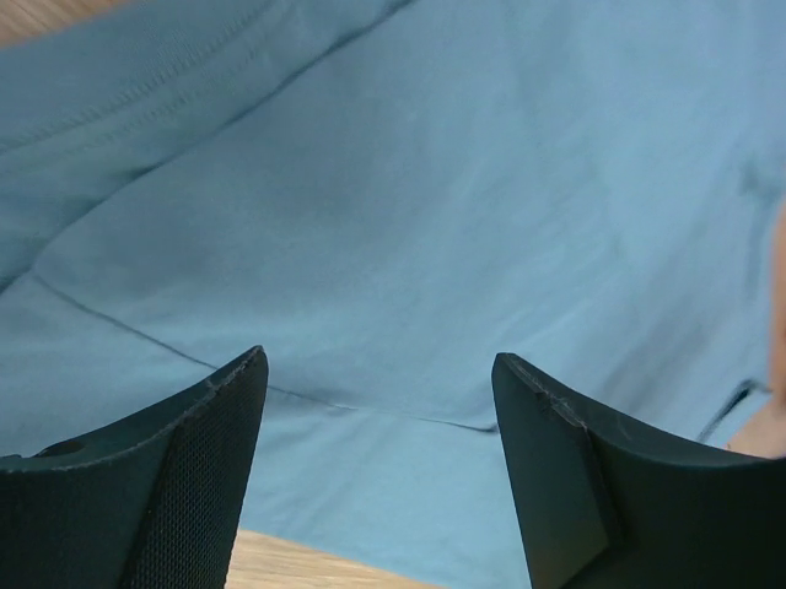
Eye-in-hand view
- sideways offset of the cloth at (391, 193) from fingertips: Right by 0.3 centimeters
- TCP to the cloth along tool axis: 7.5 centimeters
